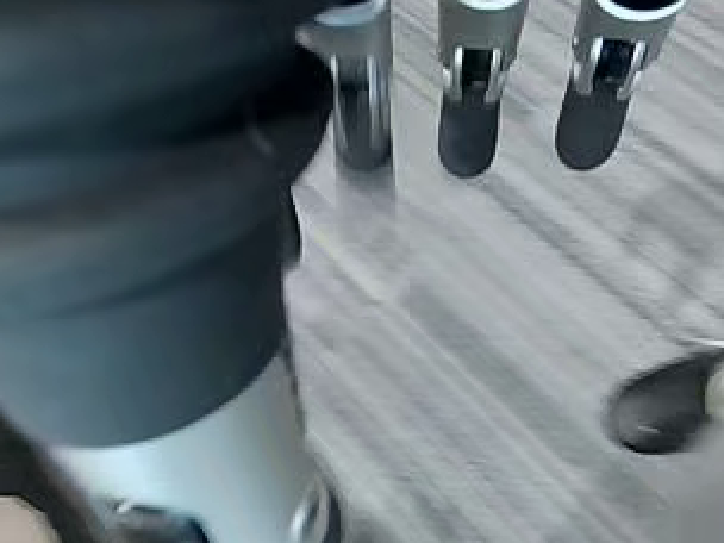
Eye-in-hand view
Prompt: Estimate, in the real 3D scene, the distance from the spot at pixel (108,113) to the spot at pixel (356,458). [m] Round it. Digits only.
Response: 0.60

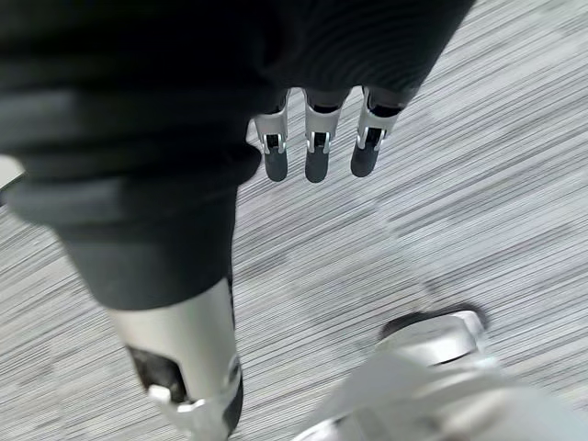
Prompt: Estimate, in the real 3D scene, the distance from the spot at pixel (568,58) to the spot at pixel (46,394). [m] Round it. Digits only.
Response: 1.38

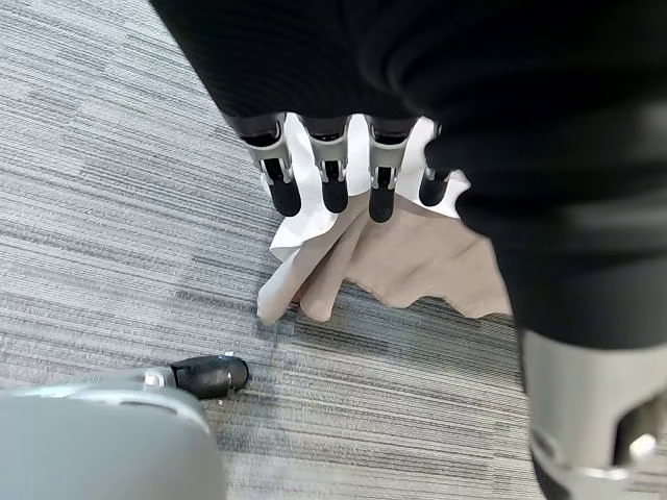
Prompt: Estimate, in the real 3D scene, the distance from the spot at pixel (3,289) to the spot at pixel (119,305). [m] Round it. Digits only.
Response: 0.16

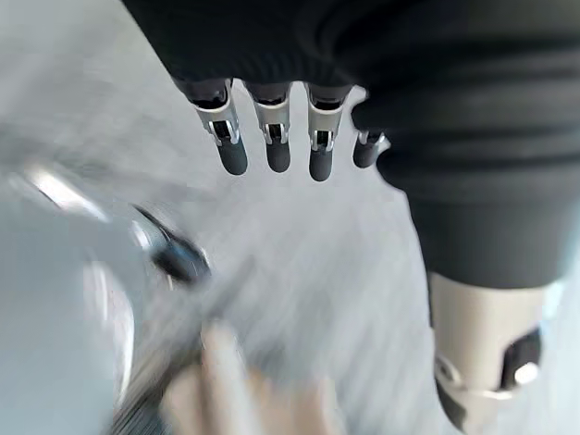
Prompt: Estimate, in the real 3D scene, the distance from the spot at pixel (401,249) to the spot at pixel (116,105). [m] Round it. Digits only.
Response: 0.71

